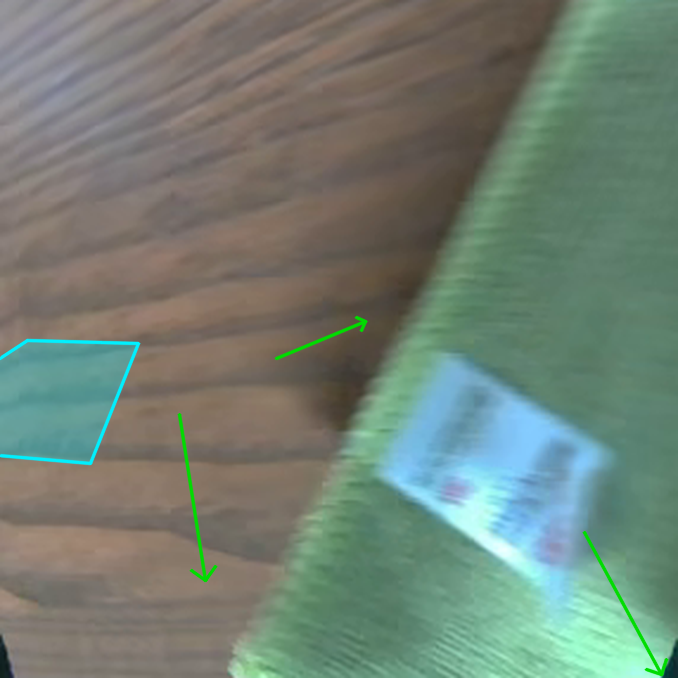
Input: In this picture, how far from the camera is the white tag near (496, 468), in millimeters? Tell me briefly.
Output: That's 117 mm.
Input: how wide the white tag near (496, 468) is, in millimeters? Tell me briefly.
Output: It's about 31 mm across.
